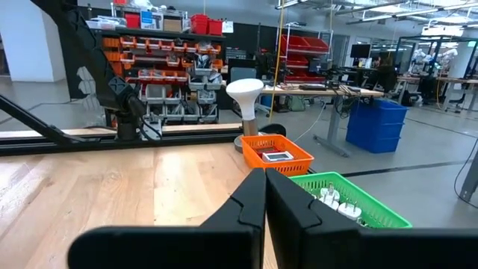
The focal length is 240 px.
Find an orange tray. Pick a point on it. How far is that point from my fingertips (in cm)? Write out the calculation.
Where the fingertips would meet: pixel (263, 176), depth ≈ 10.9 cm
Orange tray: pixel (294, 167), depth ≈ 48.4 cm
Forward = object depth - fingertip depth = 48.4 - 10.9 = 37.5 cm
Right of the fingertips ≈ 9.9 cm
Down from the fingertips ≈ 4.6 cm
Straight-line distance = sqrt(forward^2 + right^2 + down^2) = sqrt(37.5^2 + 9.9^2 + 4.6^2) = 39.1 cm
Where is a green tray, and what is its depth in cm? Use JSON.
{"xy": [381, 217], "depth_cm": 33.9}
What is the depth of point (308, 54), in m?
4.222
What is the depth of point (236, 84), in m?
0.615
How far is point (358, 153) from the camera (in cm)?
299.1
